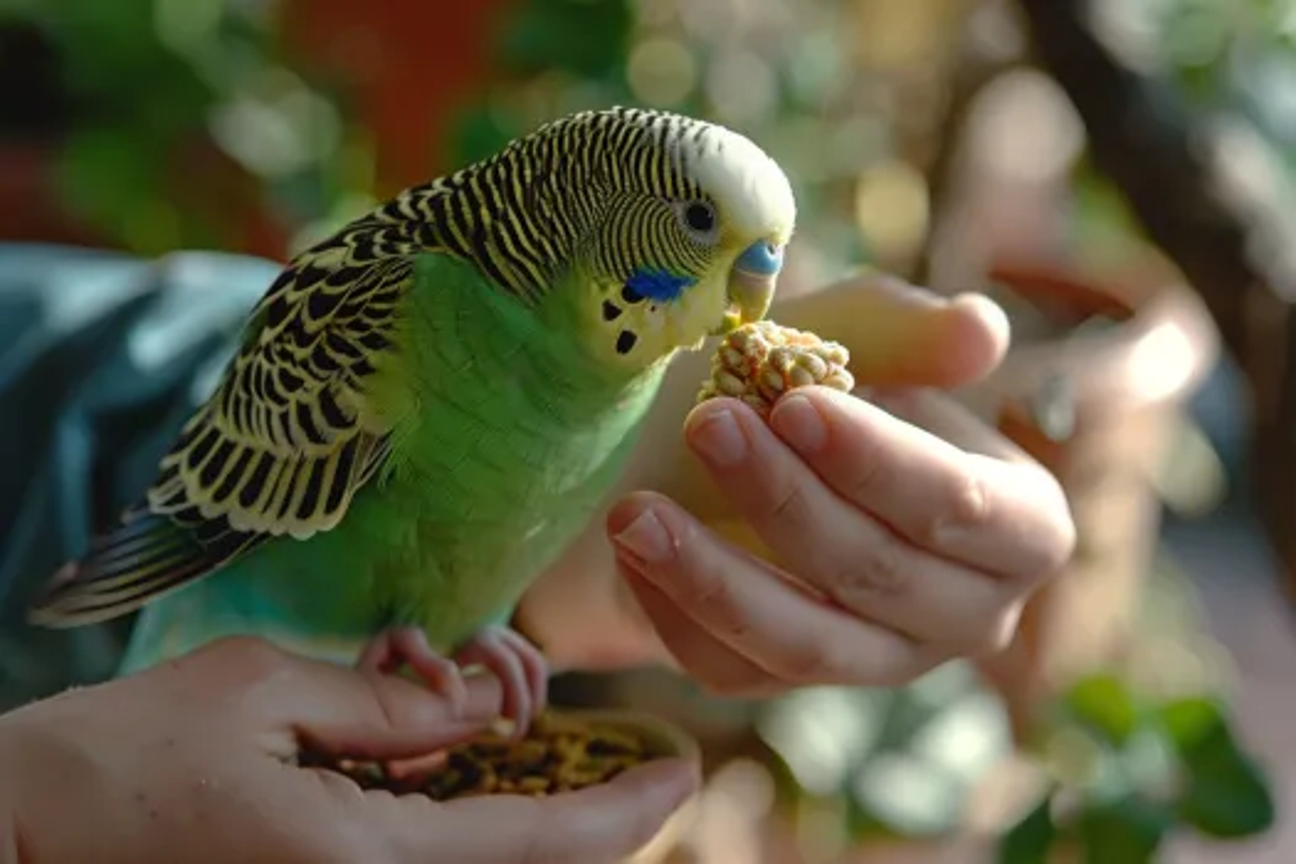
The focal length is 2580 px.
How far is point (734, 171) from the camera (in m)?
0.435
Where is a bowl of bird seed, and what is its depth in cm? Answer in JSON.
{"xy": [556, 754], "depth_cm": 52.6}
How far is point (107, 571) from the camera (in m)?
0.524
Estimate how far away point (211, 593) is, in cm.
54.3
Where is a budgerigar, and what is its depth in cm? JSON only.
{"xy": [440, 406], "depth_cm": 48.3}
